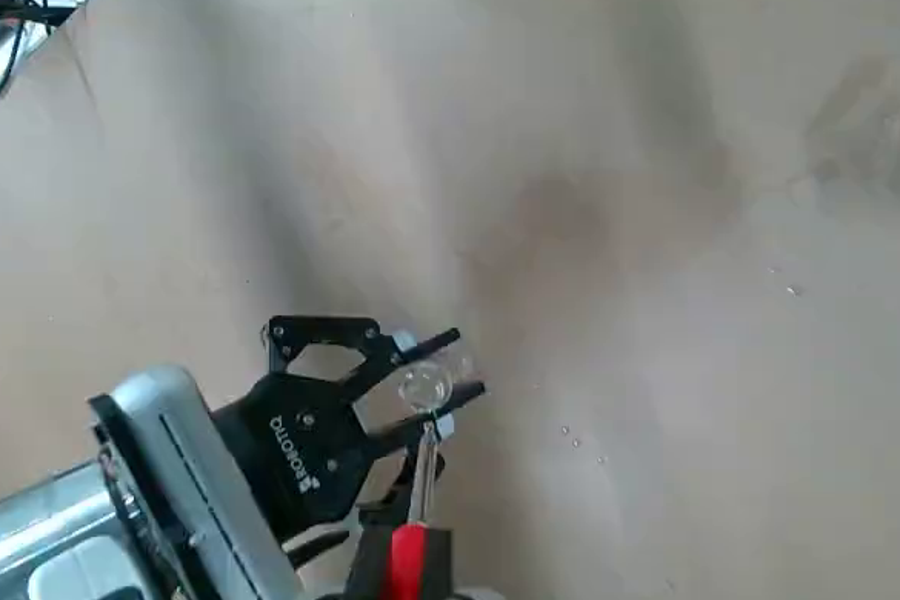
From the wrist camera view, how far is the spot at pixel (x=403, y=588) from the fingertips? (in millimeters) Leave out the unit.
26
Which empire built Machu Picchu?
The Inca Empire built Machu Picchu.
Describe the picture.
A black Robotiq gripper holds a small clear rounded object over a plain brownish surface, with a red and black tool next to it.
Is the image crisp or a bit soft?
A bit soft
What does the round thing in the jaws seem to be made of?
Clear glass or plastic
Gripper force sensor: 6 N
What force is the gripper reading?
6 N
